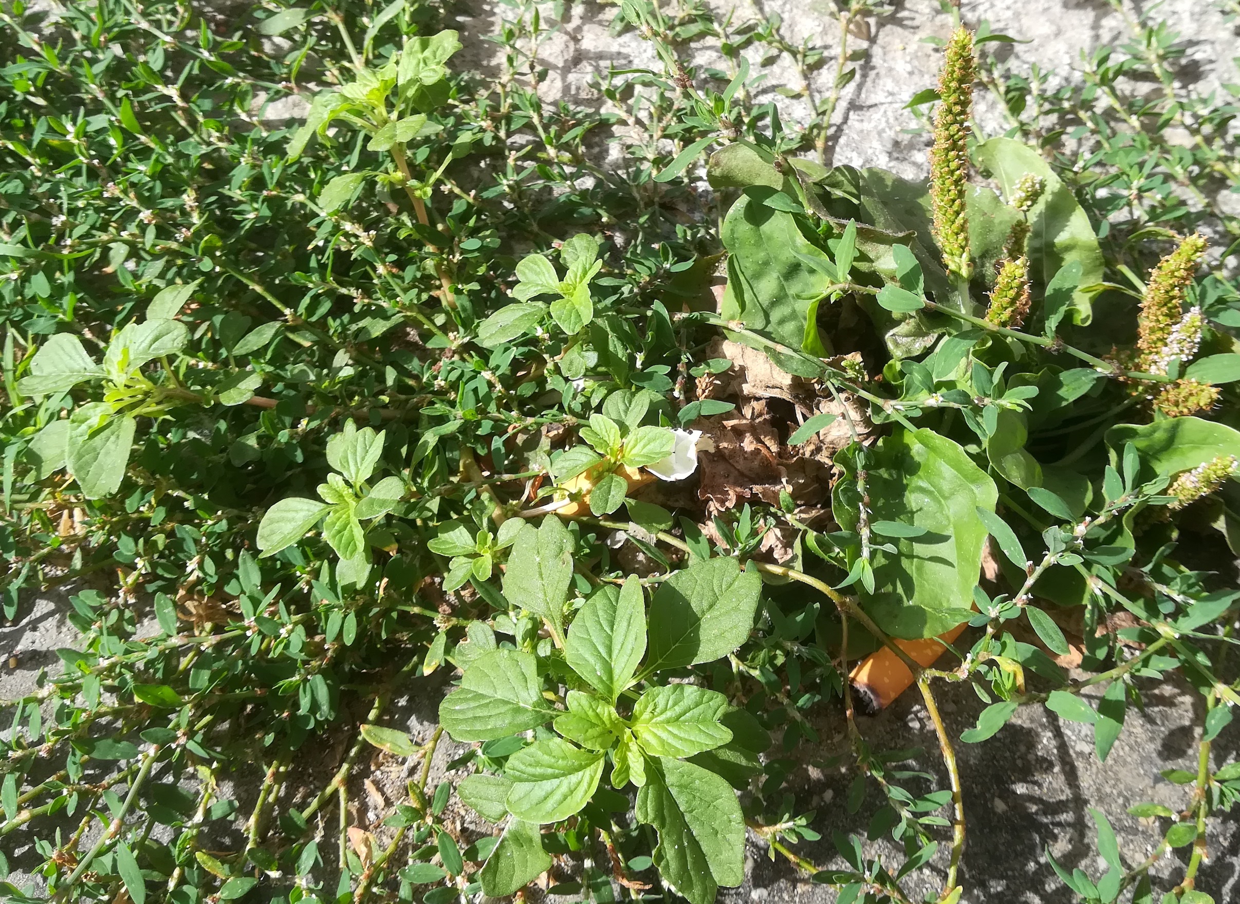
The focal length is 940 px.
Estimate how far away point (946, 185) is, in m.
0.152
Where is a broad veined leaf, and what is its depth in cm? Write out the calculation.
Pixel: (931, 506)
Endpoints: (911, 434), (931, 635)
Apparent span = sqrt((931 - 911)^2 + (635 - 434)^2) = 202 px
True span: about 3.3 cm
Depth = focal length * true span / apparent span = 940 * 3.3 / 202 = 15.4 cm
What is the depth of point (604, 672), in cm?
12.9
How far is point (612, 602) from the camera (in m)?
0.131
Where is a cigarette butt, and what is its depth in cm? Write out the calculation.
Pixel: (893, 670)
Endpoints: (856, 697), (966, 622)
Apparent span = sqrt((966 - 856)^2 + (697 - 622)^2) = 133 px
True span: about 2.3 cm
Depth = focal length * true span / apparent span = 940 * 2.3 / 133 = 16.3 cm
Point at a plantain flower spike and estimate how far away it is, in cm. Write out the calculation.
Pixel: (952, 152)
Endpoints: (950, 269), (958, 29)
Apparent span = sqrt((958 - 950)^2 + (269 - 29)^2) = 240 px
True span: about 3.9 cm
Depth = focal length * true span / apparent span = 940 * 3.9 / 240 = 15.3 cm
